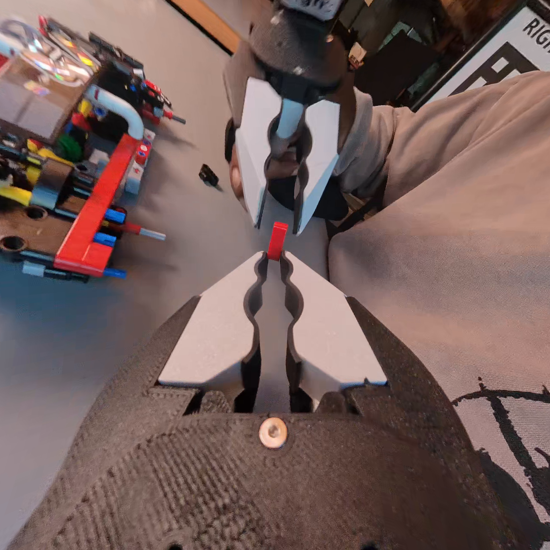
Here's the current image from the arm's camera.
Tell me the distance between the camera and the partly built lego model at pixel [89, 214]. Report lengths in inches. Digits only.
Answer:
4.2
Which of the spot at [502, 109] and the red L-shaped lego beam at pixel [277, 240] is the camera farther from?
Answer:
spot at [502, 109]
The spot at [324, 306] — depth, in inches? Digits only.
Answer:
3.6
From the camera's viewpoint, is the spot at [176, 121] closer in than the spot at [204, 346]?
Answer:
no
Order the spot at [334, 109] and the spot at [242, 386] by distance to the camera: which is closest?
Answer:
spot at [242, 386]
